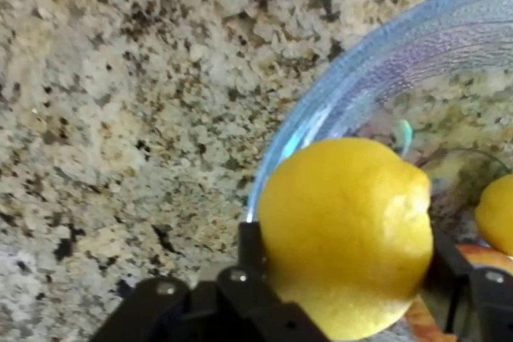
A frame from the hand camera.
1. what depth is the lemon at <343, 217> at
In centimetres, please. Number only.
13.8
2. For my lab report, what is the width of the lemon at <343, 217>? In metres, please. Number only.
0.053
